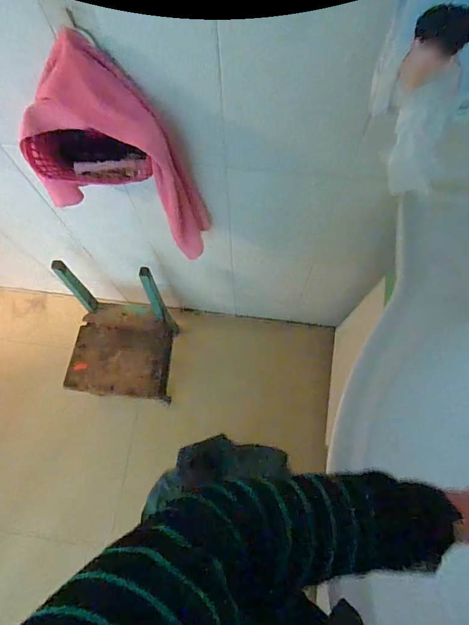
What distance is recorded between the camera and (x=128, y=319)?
127.8 cm

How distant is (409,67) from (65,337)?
4.708 feet

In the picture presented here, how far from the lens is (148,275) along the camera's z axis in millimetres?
1031

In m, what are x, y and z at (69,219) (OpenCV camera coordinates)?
(-0.420, -0.238, 1.003)

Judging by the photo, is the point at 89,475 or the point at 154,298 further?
the point at 89,475

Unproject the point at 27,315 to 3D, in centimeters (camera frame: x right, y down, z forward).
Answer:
(-81.3, 1.3, 155.2)

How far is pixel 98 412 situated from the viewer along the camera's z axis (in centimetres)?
143.4

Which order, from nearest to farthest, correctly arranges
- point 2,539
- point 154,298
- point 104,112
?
1. point 104,112
2. point 154,298
3. point 2,539

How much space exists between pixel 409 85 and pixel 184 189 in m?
0.390

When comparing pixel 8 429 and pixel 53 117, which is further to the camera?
pixel 8 429

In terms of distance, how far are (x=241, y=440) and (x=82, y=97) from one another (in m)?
1.229

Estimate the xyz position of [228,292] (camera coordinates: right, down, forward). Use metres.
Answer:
(-0.021, -0.064, 1.290)

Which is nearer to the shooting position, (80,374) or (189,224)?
(189,224)

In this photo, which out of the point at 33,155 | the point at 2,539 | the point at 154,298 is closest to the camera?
the point at 33,155

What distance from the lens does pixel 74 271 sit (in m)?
1.156

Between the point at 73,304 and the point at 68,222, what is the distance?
590 mm

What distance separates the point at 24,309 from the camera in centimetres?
155.4

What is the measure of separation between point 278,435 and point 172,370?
1.474 feet

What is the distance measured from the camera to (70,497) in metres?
1.334

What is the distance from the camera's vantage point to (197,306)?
1.362 metres

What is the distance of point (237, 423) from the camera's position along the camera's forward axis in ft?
4.802

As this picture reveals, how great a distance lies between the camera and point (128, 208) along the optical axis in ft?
3.295

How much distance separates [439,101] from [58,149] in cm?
50.4
